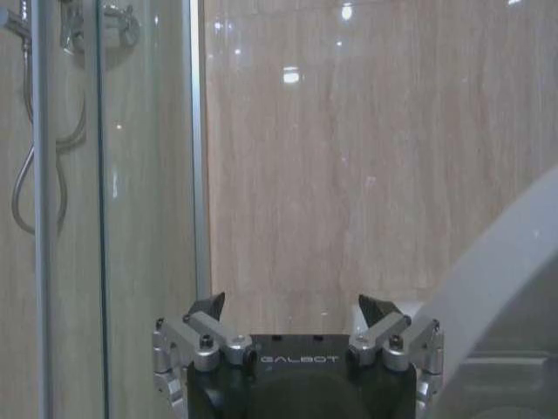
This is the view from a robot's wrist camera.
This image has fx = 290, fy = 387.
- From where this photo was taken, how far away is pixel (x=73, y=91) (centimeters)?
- 40.2cm
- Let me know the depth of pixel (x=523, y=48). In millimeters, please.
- 751mm
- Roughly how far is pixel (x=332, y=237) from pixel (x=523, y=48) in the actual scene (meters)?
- 0.643m
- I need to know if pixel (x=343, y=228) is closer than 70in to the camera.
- yes
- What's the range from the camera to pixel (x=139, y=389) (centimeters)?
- 52.7cm
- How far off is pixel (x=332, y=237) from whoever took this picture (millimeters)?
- 777mm
